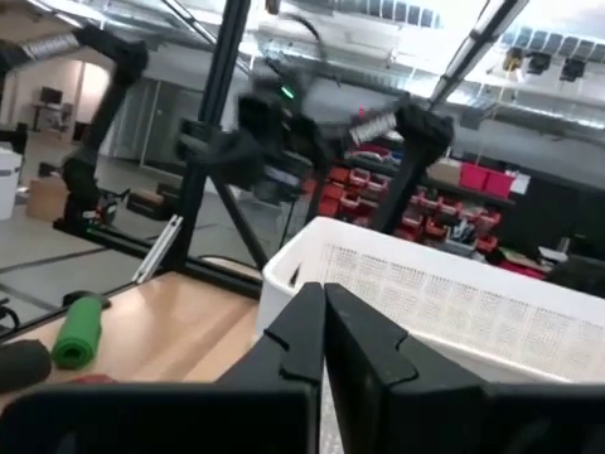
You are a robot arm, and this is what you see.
the surface at (406,256) vs the surface at (521,98) nearer camera ... The surface at (406,256).
3D distance between the surface at (521,98) and the surface at (483,238) ... 228 centimetres.
lens-to-surface at (405,135) distance ... 73 centimetres.
